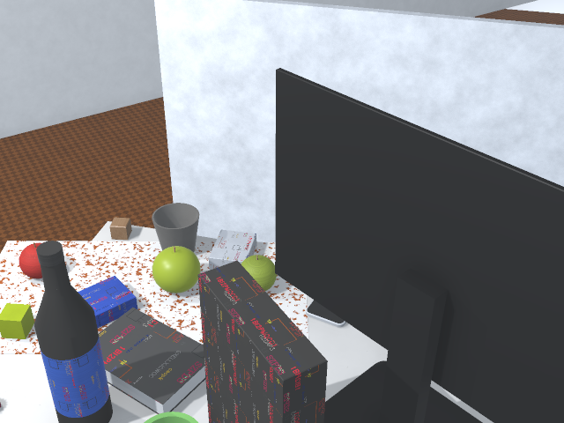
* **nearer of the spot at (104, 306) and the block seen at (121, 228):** the spot at (104, 306)
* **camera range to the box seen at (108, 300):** 117.8cm
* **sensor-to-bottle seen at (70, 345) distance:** 88.7cm
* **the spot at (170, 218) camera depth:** 134.2cm
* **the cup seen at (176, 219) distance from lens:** 134.7cm
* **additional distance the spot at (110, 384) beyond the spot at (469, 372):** 21.2cm
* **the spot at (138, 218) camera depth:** 286.6cm
